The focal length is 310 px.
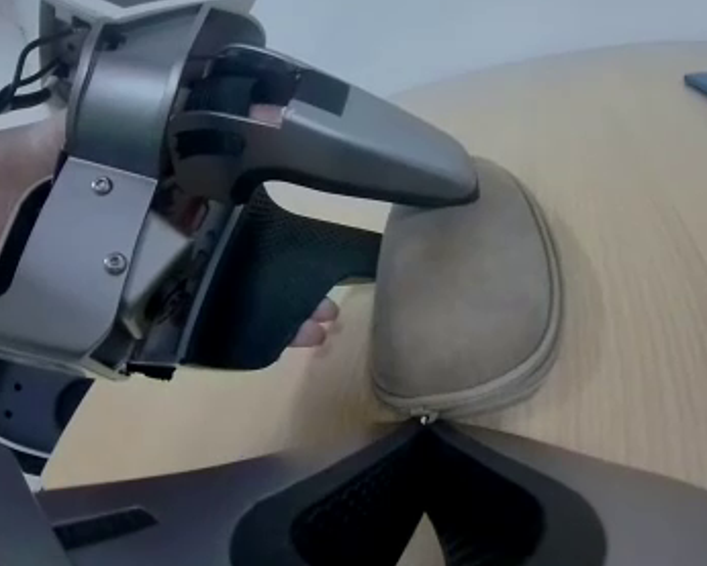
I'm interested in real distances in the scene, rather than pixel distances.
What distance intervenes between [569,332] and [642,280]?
0.051 m

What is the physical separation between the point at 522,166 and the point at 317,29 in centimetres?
87.7

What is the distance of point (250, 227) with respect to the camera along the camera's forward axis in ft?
0.487

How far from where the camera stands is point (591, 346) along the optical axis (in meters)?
0.110

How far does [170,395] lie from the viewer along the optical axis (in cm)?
26.4

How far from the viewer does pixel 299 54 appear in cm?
85.7

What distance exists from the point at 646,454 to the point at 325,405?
15.5 cm

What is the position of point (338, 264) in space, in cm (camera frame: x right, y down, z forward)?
(-0.8, -0.9, 15.4)

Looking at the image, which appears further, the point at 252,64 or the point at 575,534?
the point at 252,64

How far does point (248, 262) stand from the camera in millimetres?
148

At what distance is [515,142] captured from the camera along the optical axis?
0.269 meters

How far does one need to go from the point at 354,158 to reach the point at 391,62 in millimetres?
863

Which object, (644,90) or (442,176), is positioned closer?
(442,176)

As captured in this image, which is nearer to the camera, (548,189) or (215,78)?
(215,78)

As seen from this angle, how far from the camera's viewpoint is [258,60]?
108 mm

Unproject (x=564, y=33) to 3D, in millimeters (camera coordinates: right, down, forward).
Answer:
(457, -592, 476)

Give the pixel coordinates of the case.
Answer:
[470, 289]

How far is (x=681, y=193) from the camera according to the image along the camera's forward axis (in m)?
0.125
